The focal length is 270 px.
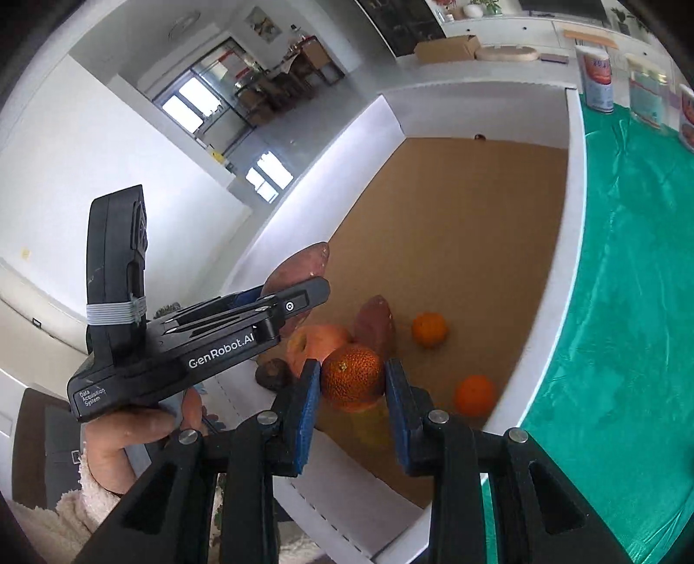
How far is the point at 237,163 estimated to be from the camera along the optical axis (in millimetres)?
3278

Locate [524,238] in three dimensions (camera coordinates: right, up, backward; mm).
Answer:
(169, 59, -217)

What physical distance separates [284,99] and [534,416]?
4691 millimetres

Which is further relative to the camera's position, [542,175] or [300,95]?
[300,95]

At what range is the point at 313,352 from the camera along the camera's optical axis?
224mm

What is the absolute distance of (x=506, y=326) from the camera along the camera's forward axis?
196mm

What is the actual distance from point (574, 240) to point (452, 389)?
14.6cm

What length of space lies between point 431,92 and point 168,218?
1987mm

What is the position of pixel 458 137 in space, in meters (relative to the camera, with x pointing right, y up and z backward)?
(0.164, 0.246, -0.331)

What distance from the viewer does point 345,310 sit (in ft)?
0.968

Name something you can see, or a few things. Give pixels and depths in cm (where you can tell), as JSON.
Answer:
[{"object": "apple", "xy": [313, 348], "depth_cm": 22.6}, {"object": "green tablecloth", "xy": [629, 282]}, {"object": "dark fruit", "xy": [272, 374], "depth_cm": 27.7}]

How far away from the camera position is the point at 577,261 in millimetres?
100

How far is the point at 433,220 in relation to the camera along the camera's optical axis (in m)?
0.287

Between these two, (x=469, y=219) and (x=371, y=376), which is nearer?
(x=371, y=376)

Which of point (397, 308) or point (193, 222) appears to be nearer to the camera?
point (397, 308)

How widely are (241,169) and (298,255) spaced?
352.4 cm

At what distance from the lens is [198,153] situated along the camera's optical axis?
2.325m

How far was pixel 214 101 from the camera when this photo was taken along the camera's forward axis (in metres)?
3.605
